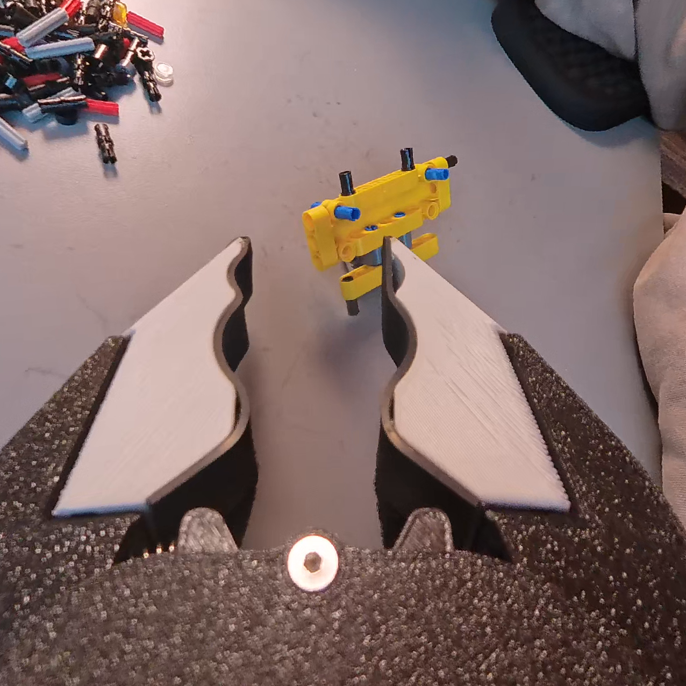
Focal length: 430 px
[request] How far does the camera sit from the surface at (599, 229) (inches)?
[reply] around 10.9 in
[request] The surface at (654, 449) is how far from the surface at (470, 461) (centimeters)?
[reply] around 21.8 cm
